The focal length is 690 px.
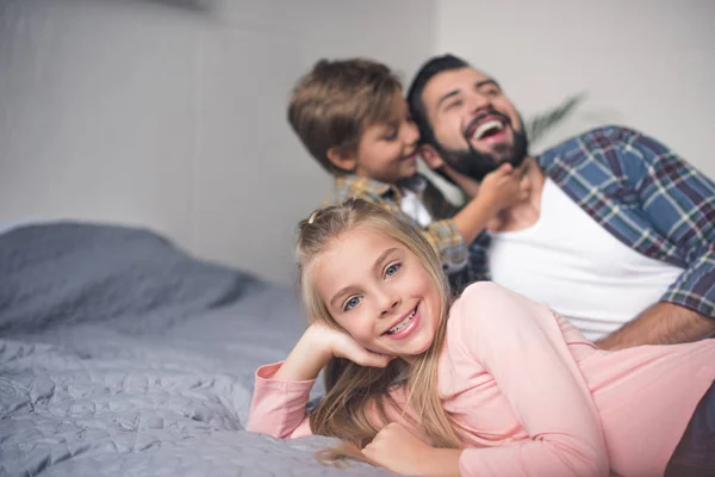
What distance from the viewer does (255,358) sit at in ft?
4.41

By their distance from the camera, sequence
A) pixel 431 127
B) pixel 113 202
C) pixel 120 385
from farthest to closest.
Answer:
pixel 113 202, pixel 431 127, pixel 120 385

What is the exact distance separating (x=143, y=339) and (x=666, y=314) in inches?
40.8

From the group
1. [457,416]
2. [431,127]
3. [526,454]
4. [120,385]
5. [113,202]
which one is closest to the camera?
[526,454]

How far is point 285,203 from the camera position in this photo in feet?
8.06

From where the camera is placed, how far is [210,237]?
2.29 metres

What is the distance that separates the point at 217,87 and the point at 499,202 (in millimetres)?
1215

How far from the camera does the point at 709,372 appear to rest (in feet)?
2.56

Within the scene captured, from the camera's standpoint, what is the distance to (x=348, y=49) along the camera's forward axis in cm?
266

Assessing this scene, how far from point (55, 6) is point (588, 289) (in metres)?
1.56

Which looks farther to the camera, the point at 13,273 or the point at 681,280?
the point at 13,273

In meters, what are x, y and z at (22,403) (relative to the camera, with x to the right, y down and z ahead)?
(-0.49, 0.24, 1.01)

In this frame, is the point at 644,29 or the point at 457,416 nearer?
the point at 457,416

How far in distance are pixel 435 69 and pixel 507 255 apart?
1.43 ft

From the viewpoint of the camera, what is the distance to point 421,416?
2.86 ft

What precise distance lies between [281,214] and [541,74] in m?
1.04

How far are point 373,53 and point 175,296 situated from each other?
1.45 metres

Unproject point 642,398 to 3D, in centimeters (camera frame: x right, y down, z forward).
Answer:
(32, 18, 78)

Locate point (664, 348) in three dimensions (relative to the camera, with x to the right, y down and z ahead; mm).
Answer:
(372, 133, 841)

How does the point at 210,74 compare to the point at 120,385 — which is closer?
the point at 120,385

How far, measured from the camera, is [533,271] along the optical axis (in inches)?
55.0

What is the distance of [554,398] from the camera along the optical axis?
0.71 meters

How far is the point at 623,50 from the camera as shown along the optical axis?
2160mm
